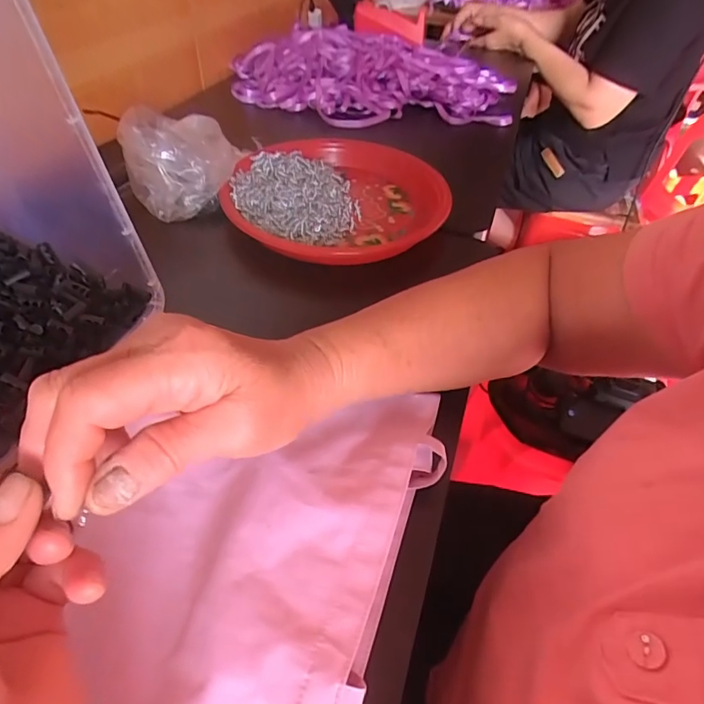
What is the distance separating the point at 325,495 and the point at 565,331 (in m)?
0.195

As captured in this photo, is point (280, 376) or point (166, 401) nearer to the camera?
point (166, 401)

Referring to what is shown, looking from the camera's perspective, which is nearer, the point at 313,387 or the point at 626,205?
the point at 313,387

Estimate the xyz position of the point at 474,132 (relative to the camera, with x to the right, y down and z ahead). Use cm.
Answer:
(19.2, -34.4, 74.9)

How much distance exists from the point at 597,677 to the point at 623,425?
0.423 feet

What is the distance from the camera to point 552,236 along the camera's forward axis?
1217 mm

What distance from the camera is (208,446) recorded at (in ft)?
0.639

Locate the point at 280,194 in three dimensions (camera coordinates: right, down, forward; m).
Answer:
(-0.075, -0.167, 0.506)

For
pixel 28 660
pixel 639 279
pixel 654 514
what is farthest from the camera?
pixel 639 279

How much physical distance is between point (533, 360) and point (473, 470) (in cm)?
35.6

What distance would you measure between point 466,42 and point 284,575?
121.2 cm

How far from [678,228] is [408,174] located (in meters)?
0.342

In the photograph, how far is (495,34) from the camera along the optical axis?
104.8cm

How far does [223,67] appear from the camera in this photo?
86.1cm

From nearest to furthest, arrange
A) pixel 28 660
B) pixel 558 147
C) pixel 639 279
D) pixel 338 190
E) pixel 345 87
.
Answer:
pixel 28 660 → pixel 639 279 → pixel 338 190 → pixel 345 87 → pixel 558 147

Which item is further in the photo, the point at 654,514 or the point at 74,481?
the point at 654,514

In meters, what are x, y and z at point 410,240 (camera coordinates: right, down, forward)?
(0.055, -0.106, 0.455)

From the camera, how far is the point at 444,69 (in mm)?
784

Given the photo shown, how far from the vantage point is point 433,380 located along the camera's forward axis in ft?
1.010

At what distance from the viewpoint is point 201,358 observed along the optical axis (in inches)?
7.32

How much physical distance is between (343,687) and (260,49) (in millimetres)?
898

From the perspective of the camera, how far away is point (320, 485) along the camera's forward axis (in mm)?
270

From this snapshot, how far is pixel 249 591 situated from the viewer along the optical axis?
0.767 ft
